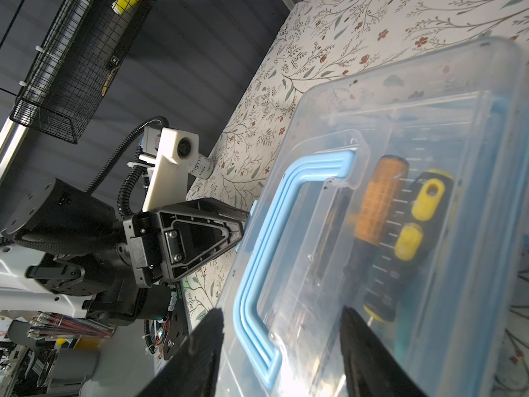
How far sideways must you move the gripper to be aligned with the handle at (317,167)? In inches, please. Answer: Close to 0.9in to the right.
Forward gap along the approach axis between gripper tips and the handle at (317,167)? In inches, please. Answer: Approx. 2.9in.
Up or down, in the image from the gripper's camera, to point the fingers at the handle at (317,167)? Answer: Go up to aim at the handle at (317,167).
